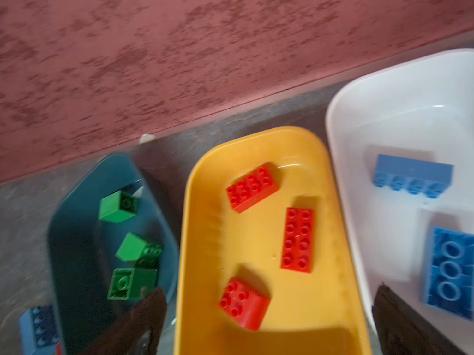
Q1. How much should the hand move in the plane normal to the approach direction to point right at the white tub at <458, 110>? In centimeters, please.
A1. Right: 21.7 cm, up: 4.6 cm

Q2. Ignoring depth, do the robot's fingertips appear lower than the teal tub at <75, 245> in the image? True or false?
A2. True

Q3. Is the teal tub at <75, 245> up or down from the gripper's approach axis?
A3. Down

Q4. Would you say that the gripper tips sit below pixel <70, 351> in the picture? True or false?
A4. False

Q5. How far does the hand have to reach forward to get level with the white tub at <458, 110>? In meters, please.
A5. 0.179 m

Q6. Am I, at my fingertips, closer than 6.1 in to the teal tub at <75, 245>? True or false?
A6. False

